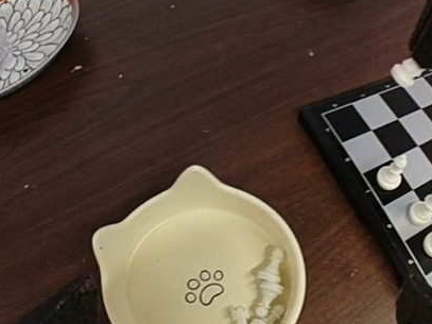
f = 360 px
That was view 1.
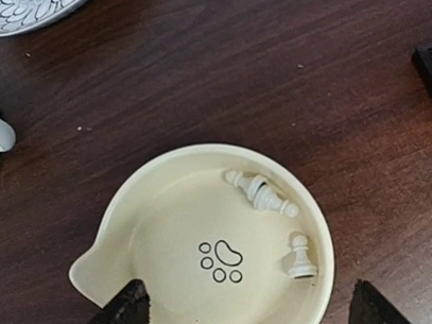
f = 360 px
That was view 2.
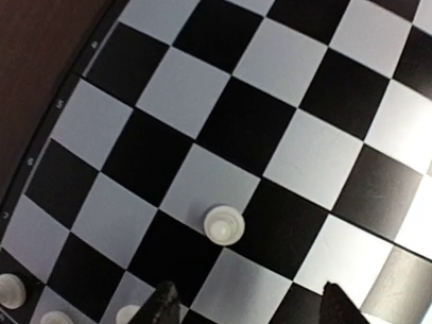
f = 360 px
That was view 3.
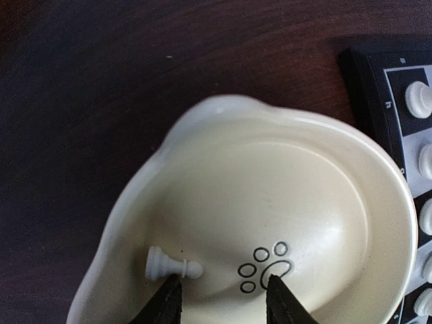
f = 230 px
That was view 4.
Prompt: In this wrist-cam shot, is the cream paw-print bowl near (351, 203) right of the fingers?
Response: Yes.

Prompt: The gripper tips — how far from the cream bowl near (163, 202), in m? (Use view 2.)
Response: 0.127

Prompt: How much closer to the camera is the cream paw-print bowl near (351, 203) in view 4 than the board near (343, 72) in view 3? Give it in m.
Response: 0.061

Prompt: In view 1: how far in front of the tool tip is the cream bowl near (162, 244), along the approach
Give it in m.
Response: 0.115

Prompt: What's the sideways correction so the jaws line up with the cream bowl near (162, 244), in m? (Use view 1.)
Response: left 0.061

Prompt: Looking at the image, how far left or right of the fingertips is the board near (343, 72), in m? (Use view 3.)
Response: right 0.040

